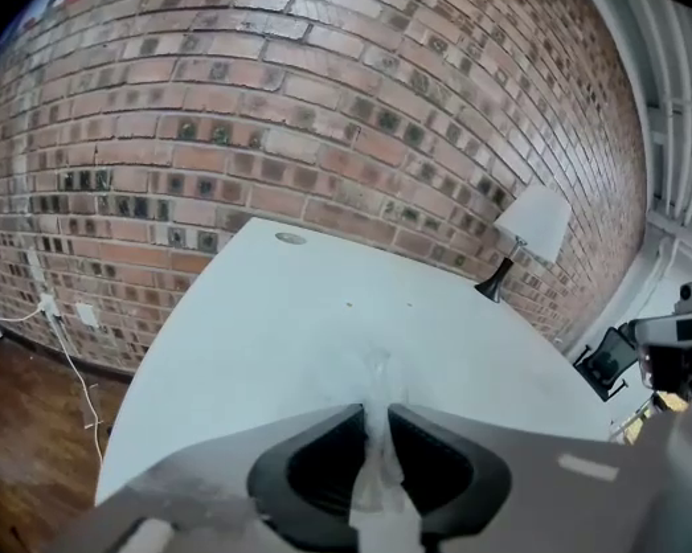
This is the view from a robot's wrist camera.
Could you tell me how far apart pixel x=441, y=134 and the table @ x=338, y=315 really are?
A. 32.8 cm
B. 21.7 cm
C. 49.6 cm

C. 49.6 cm

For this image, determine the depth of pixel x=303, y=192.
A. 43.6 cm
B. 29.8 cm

A. 43.6 cm

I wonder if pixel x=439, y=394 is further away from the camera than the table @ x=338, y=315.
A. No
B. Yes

A. No

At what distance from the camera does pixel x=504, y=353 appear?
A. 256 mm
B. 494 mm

A. 256 mm

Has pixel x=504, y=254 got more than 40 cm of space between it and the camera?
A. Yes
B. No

A. Yes

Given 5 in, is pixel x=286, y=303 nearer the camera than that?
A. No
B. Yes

A. No

